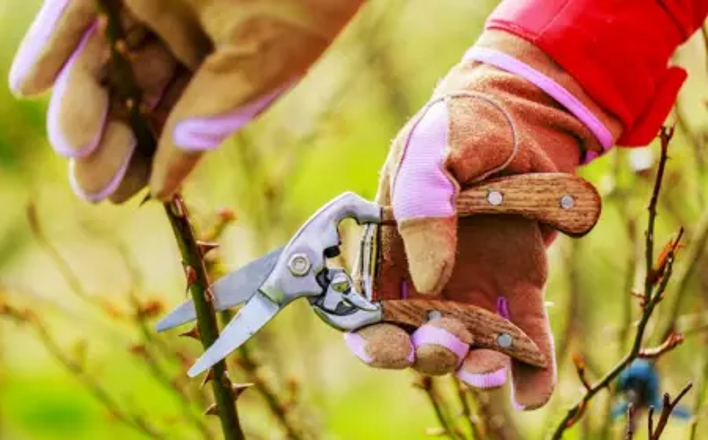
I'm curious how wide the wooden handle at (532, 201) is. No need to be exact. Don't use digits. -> two centimetres
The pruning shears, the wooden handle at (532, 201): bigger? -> the pruning shears
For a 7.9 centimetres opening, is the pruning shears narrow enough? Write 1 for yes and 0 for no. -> 1
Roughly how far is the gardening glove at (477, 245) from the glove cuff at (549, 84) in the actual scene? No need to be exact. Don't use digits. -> eight centimetres
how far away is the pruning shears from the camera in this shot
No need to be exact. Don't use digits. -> seventy-eight centimetres
